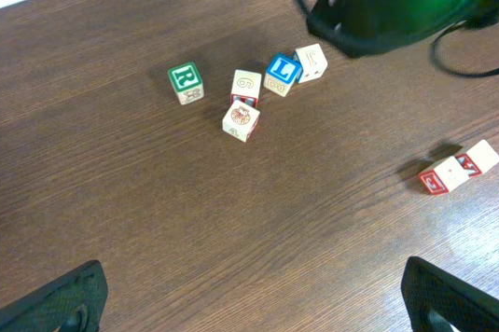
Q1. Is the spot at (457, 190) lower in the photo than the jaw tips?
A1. no

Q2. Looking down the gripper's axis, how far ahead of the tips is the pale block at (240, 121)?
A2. 24.0 centimetres

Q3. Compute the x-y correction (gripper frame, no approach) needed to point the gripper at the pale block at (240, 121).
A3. 1.7 centimetres left, then 2.5 centimetres down

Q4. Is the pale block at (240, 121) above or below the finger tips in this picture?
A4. above

